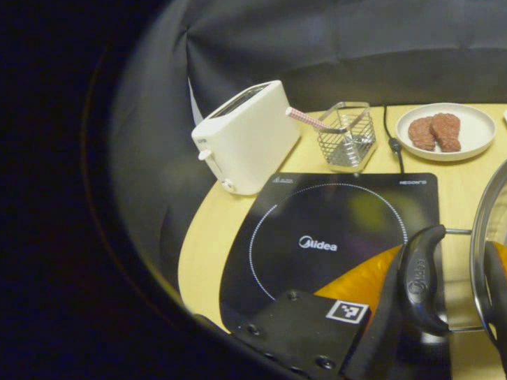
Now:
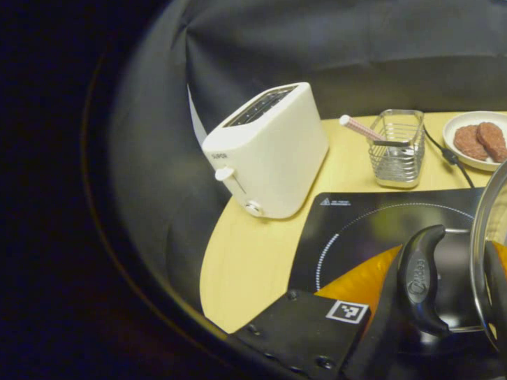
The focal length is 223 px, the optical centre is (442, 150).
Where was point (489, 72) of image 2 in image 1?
[452, 64]
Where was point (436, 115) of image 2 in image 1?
[398, 107]
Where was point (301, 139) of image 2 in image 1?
[270, 128]
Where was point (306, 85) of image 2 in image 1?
[278, 82]
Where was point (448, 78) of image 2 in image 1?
[412, 72]
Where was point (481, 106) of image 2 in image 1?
[445, 99]
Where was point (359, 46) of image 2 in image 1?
[330, 45]
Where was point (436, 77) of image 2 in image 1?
[401, 71]
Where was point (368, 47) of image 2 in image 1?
[337, 46]
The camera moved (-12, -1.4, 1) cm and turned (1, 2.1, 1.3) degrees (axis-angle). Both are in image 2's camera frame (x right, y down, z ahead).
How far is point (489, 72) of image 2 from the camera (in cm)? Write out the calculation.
In image 1: (452, 64)
Lens distortion: too large to triangulate
Depth by eye ≈ 53.8 cm
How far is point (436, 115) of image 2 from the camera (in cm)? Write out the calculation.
In image 1: (398, 107)
Lens distortion: too large to triangulate
Depth by eye ≈ 59.3 cm
